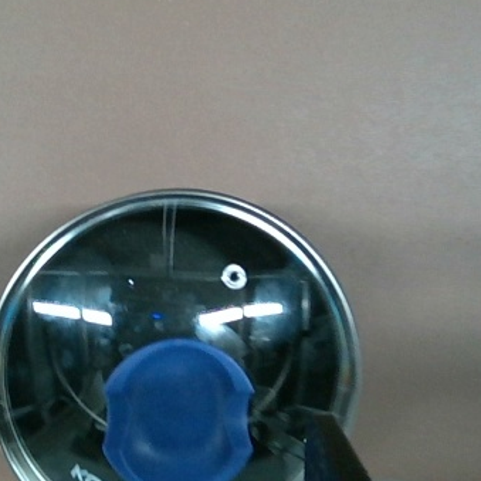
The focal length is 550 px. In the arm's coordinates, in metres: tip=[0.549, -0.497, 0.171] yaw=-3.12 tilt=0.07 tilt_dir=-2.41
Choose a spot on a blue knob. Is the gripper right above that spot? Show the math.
Blue knob: at (179, 395)
Where the gripper would land: (148, 400)
Offset right in the picture ≈ 0.012 m
Offset up in the picture ≈ 0.002 m
Picture right, in the arm's axes = (cos(yaw), sin(yaw)) = (cos(-3.12), sin(-3.12)) = (-1.000, -0.022)
Picture up, in the arm's axes = (-sin(yaw), cos(yaw)) = (0.022, -1.000)
Move = offset right × picture right + offset up × picture up = 0.012 × (-1.000, -0.022) + 0.002 × (0.022, -1.000) = (-0.012, -0.002) m
New position = tip + move = (0.549, -0.497) + (-0.012, -0.002) = (0.537, -0.499) m
Distance to move = √((-0.012)² + (-0.002)²) = 0.012 m
Lined up (within 0.02 m)? 0.012 < 0.02, so yes
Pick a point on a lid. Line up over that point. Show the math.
Lid: at (179, 423)
Where the gripper would land: (148, 400)
Offset right in the picture ≈ 0.012 m
Offset up in the picture ≈ -0.009 m
Picture right, in the arm's axes = (cos(yaw), sin(yaw)) = (cos(-3.12), sin(-3.12)) = (-1.000, -0.022)
Picture up, in the arm's axes = (-sin(yaw), cos(yaw)) = (0.022, -1.000)
Move = offset right × picture right + offset up × picture up = 0.012 × (-1.000, -0.022) + (-0.009) × (0.022, -1.000) = (-0.012, 0.009) m
New position = tip + move = (0.549, -0.497) + (-0.012, 0.009) = (0.537, -0.488) m
Distance to move = √((-0.012)² + 0.009²) = 0.015 m
Already lined up (within 0.02 m)? 0.015 < 0.02, so yes
